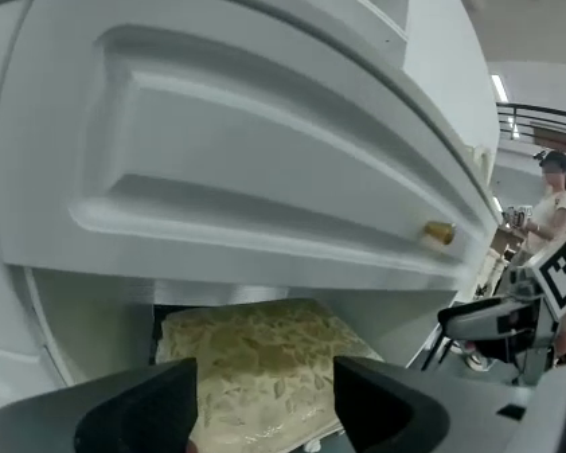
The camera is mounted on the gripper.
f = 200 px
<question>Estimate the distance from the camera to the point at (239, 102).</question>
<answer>0.084 meters</answer>
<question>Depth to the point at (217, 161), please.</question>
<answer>0.088 meters</answer>
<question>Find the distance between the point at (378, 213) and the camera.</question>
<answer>0.139 meters</answer>
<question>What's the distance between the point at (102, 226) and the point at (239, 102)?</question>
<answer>0.083 meters</answer>
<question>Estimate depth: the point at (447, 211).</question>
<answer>0.183 meters</answer>
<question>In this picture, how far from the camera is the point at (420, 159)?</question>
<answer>0.141 meters</answer>
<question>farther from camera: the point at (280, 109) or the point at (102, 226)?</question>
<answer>the point at (280, 109)</answer>
